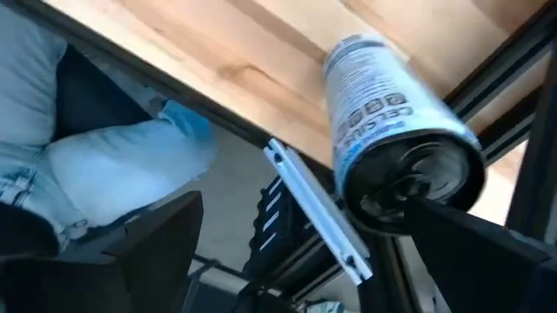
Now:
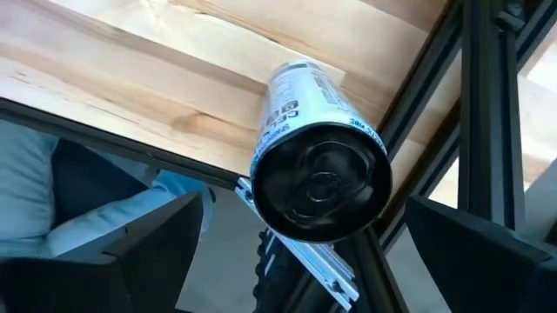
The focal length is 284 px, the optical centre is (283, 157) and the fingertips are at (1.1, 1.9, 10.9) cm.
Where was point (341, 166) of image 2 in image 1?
[439, 171]
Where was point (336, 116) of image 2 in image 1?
[452, 124]
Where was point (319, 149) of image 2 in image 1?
[425, 152]
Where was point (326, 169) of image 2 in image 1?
[424, 171]
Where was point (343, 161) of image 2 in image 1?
[442, 166]
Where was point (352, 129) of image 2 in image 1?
[465, 140]
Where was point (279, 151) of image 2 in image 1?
[387, 147]
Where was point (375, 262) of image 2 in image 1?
[393, 248]
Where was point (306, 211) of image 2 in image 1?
[388, 205]
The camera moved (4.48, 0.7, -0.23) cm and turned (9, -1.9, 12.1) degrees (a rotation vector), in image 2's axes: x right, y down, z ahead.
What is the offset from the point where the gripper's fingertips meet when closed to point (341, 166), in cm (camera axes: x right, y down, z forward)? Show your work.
Same point in image 1: (439, 171)
Lens distortion: small
Corrected for the turn = (439, 171) rotated by (-9, 1.9, -12.1) degrees = (457, 181)
Parallax in x = 457 - 341 = 116 px
Pixels from centre = 457 - 283 = 174 px
Depth = (focal length * move right - pixels from centre * move ahead) / parallax = (284 * 4.48 - 174 * (-0.23)) / 116 = (1272.32 - (-40.02)) / 116 = 1312.34 / 116 = 11.3 cm
Right of the camera = (x - centre x) * depth / focal length = (341 - 283) * 11.3 / 284 = 2.3 cm
Down from the camera = (y - centre y) * depth / focal length = (166 - 157) * 11.3 / 284 = 0.4 cm
From the fingertips = (right, down, depth) - fingertips = (2.3, 0.4, 11.3) - (1.1, 1.9, 10.9) = (1.2, -1.5, 0.4) cm
Between the fingers? maybe
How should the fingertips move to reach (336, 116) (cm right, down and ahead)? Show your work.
Same point in image 1: (452, 124)
Lens distortion: small
Corrected for the turn = (452, 124) rotated by (-9, 1.9, -12.1) degrees = (456, 132)
Parallax in x = 456 - 336 = 120 px
Pixels from centre = 456 - 283 = 173 px
Depth = (focal length * move right - pixels from centre * move ahead) / parallax = (284 * 4.48 - 173 * (-0.23)) / 120 = (1272.32 - (-39.79)) / 120 = 1312.11 / 120 = 10.9 cm
Right of the camera = (x - centre x) * depth / focal length = (336 - 283) * 10.9 / 284 = 2.0 cm
Down from the camera = (y - centre y) * depth / focal length = (116 - 157) * 10.9 / 284 = -1.6 cm
From the fingertips = (right, down, depth) - fingertips = (2.0, -1.6, 10.9) - (1.1, 1.9, 10.9) = (0.9, -3.5, 0.0) cm
Between the fingers? no
